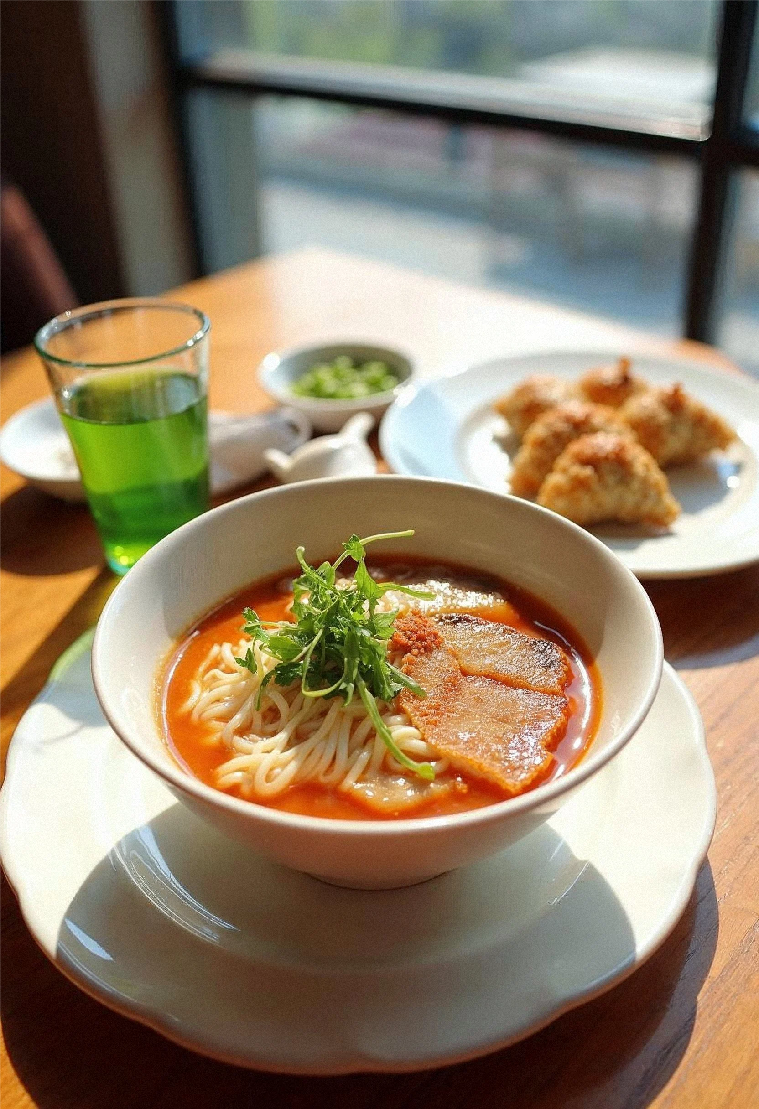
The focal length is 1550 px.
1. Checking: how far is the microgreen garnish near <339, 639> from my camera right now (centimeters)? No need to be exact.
Roughly 49cm from the viewpoint.
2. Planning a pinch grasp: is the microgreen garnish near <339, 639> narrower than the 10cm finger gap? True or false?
True
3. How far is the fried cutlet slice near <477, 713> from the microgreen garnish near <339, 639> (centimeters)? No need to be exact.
~5cm
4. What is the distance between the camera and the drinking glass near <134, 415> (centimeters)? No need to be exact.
Depth: 62cm.
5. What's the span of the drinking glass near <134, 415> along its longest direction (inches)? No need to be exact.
That's around 4in.
